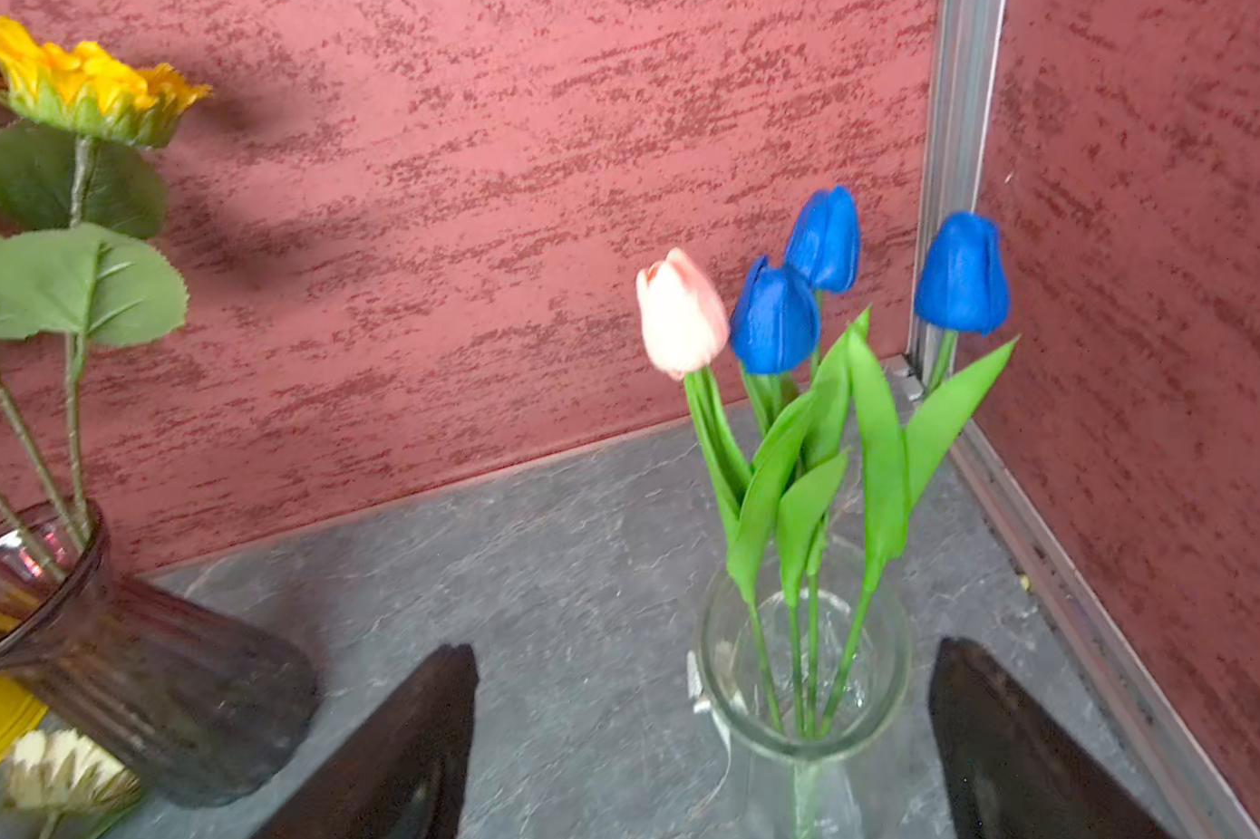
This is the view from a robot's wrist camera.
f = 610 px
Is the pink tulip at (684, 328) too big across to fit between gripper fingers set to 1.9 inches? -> nope
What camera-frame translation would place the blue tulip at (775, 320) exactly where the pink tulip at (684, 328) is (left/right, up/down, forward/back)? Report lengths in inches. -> left: 1.4 inches; down: 0.1 inches; back: 0.3 inches
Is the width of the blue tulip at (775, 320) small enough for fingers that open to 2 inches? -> yep
